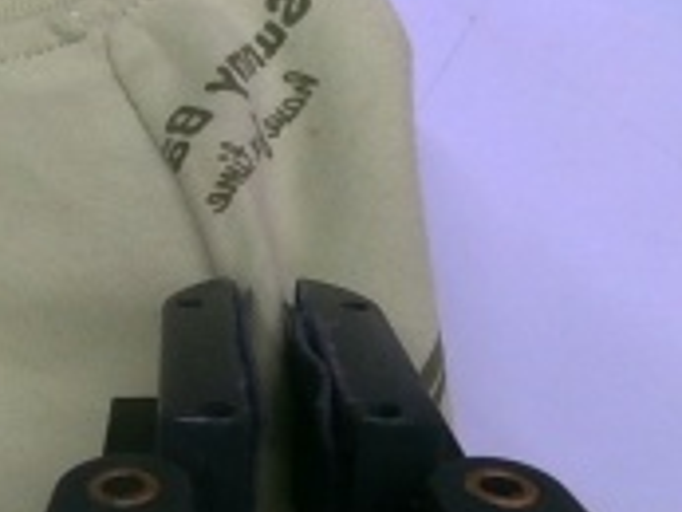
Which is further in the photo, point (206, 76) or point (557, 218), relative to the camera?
point (557, 218)

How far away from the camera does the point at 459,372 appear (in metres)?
0.186

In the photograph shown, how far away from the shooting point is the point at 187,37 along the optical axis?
0.159 metres

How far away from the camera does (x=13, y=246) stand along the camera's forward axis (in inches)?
5.00

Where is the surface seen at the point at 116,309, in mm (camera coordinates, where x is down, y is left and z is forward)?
(8, 35, 129)

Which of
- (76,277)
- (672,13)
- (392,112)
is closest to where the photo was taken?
(76,277)

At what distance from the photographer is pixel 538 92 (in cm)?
21.6

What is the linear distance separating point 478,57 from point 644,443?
0.095 meters

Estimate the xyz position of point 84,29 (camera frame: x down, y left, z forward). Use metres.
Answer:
(-0.042, 0.047, 0.156)

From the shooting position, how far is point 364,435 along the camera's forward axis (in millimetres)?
78

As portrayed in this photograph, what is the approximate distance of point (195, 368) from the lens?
85mm

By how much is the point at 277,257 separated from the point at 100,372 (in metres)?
0.033

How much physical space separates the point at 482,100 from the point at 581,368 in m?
0.065

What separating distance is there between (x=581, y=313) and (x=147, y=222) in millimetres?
108

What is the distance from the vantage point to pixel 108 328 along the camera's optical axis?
0.129m

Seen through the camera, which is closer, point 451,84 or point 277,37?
point 277,37

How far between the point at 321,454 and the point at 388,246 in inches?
2.29

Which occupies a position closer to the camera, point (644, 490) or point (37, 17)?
point (37, 17)

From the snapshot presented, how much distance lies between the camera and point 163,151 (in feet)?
0.458

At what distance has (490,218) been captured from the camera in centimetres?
20.0

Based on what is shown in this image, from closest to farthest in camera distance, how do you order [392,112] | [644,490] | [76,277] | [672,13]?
[76,277] < [392,112] < [644,490] < [672,13]

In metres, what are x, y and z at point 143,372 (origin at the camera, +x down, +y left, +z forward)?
(0.018, 0.030, 0.129)

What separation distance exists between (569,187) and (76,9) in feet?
0.386
